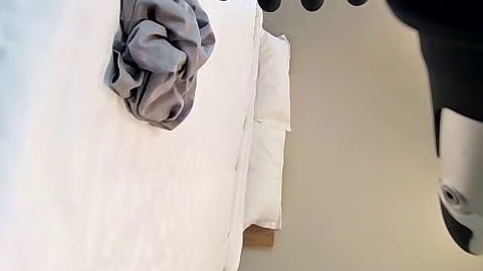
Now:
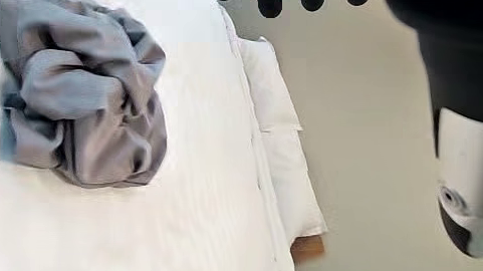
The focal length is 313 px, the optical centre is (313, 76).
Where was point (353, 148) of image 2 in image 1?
[330, 162]
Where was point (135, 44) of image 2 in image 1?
[199, 29]
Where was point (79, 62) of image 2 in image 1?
[165, 35]
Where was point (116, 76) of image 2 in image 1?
[185, 51]
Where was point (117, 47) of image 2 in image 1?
[192, 32]
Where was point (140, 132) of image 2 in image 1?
[180, 92]
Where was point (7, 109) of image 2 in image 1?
[115, 52]
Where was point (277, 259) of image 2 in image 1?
[231, 232]
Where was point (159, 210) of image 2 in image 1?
[168, 152]
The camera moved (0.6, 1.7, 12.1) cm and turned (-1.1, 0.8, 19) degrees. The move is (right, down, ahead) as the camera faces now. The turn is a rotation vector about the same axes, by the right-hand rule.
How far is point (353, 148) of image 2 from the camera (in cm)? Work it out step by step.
In image 1: (330, 162)
Lens distortion: small
Without the rotation = (330, 162) rotated by (1.1, -0.8, -19) degrees = (352, 146)
Disparity in y = 146 - 148 = -2 px, too small to triangulate
Depth by eye ≈ 171.6 cm
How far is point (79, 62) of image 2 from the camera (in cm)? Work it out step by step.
In image 1: (165, 35)
Lens distortion: small
Without the rotation = (165, 35) rotated by (1.1, -0.8, -19) degrees = (153, 80)
Disparity in x = 153 - 79 = 74 px
Pixels from centre = 153 - 313 = -160 px
Depth = (focal length · move right - pixels from centre · move ahead) / disparity = (313 · 0.6 - (-160) · 12.1) / 74 = (187.8 - (-1936)) / 74 = 2123.8 / 74 = 28.7 cm
